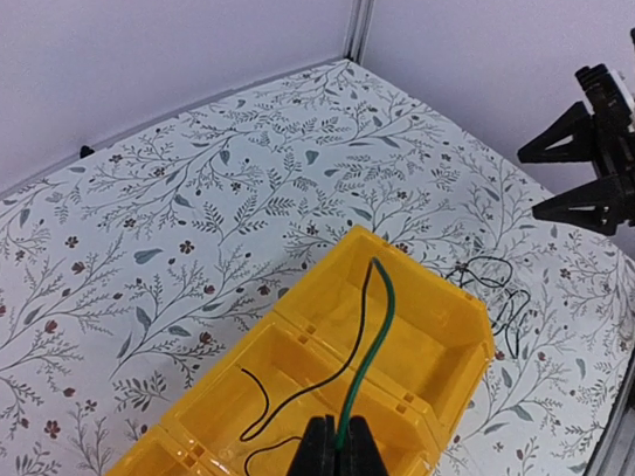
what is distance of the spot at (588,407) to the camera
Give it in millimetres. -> Maybe 342 millimetres.
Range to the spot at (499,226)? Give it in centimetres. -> Close to 50.2 centimetres.
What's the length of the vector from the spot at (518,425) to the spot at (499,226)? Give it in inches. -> Straight line: 10.6 inches.
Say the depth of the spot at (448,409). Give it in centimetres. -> It's about 29.7 centimetres away.
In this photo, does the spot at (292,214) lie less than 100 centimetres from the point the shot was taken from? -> yes
